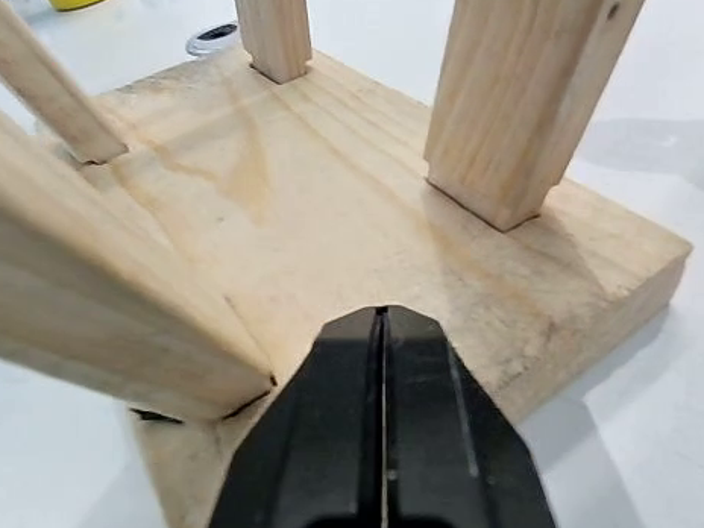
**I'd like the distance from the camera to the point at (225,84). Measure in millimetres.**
I'd say 214 millimetres.

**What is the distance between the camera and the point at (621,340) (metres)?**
I'd estimate 0.12 metres.

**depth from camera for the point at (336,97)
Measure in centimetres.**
That's 19 centimetres.

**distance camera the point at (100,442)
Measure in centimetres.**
The depth is 13 centimetres.

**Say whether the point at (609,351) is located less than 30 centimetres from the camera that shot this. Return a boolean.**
true

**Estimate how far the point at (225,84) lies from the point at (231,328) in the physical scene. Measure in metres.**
0.15 metres or so.

